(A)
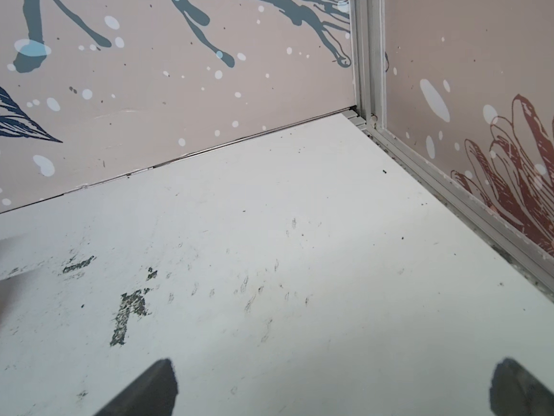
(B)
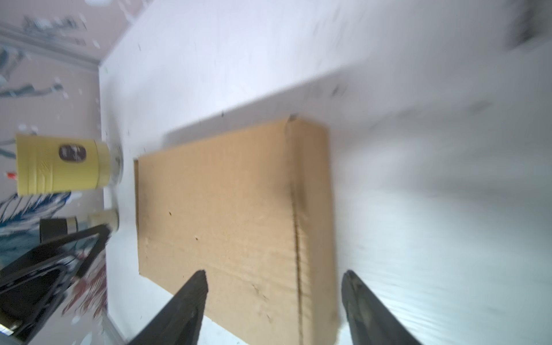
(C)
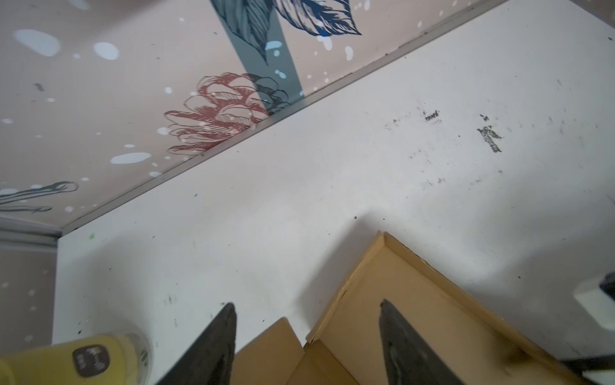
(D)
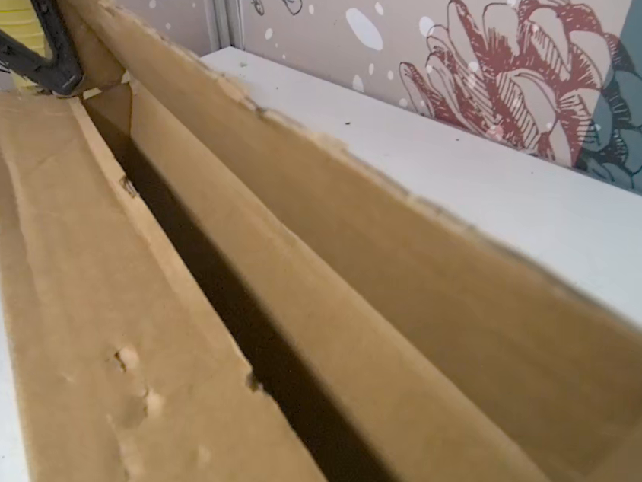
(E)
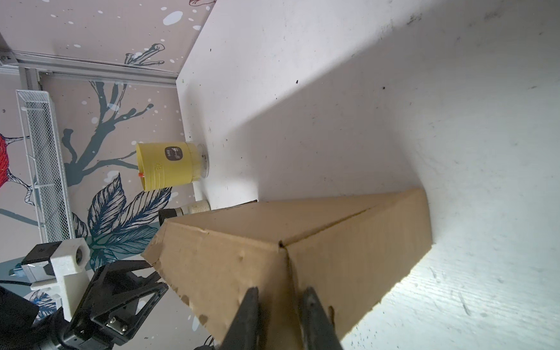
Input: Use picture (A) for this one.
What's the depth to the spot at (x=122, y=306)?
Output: 29.0 cm.
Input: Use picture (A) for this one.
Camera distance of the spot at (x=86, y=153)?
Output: The depth is 47.9 cm.
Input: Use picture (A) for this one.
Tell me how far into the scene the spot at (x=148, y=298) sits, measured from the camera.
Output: Roughly 28.9 cm from the viewpoint.
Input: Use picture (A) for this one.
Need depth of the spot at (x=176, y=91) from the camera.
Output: It's roughly 46.1 cm from the lens.
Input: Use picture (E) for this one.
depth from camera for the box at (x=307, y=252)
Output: 9.9 cm, roughly.
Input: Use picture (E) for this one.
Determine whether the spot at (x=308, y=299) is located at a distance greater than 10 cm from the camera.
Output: Nope
